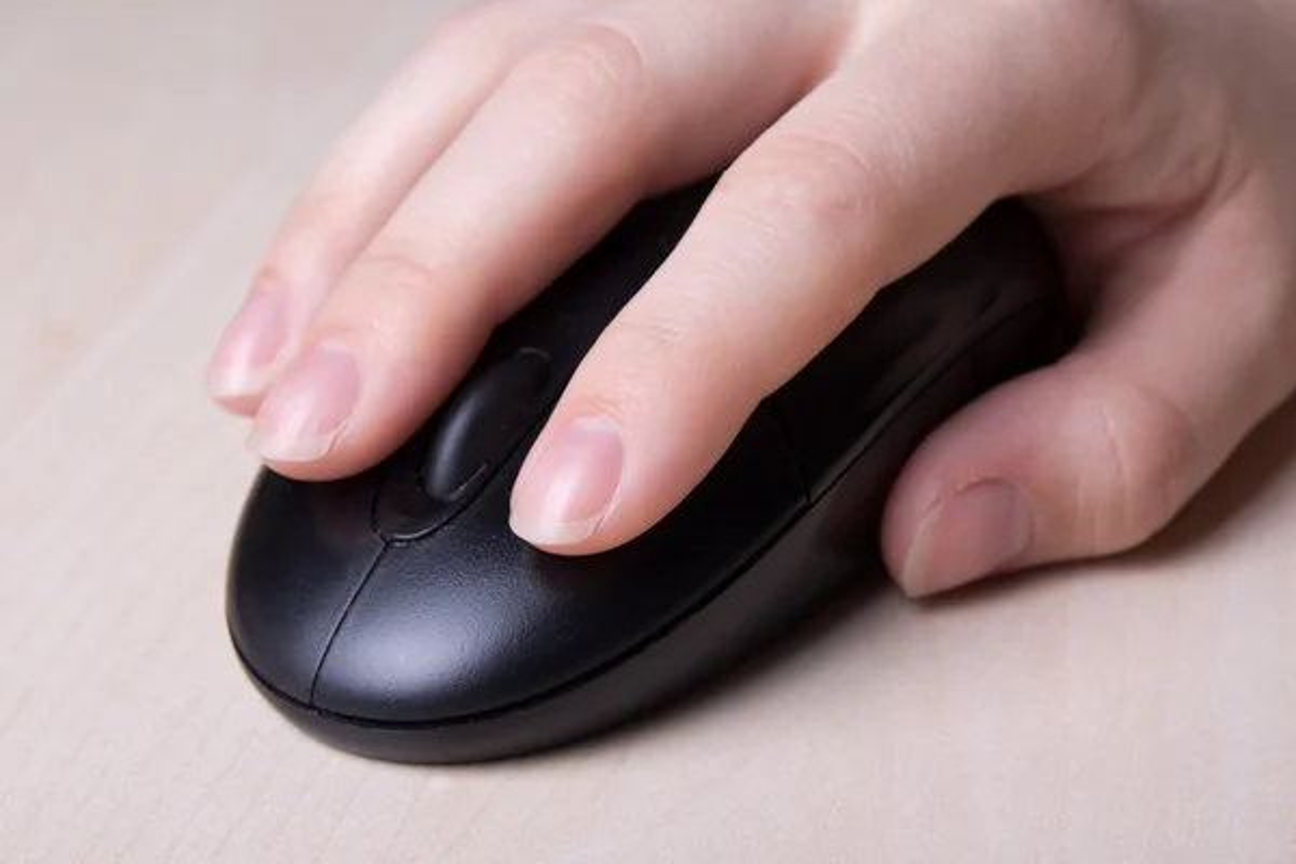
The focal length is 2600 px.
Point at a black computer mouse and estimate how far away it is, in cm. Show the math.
Location: (662, 603)
Edges: (260, 687), (1057, 299)
Size in pixels = √((1057 − 260)² + (687 − 299)²) = 886 px
Real size ≈ 8.9 cm
Depth = focal length × real size ÷ size in pixels = 2600 × 8.9 ÷ 886 = 26.1 cm
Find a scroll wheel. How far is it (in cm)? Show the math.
Location: (484, 424)
Edges: (426, 493), (543, 355)
Size in pixels = √((543 − 426)² + (493 − 355)²) = 181 px
Real size ≈ 1.9 cm
Depth = focal length × real size ÷ size in pixels = 2600 × 1.9 ÷ 181 = 27.3 cm
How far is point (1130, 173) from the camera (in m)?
0.289
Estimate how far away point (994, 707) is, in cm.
26.4
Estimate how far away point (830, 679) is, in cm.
26.9
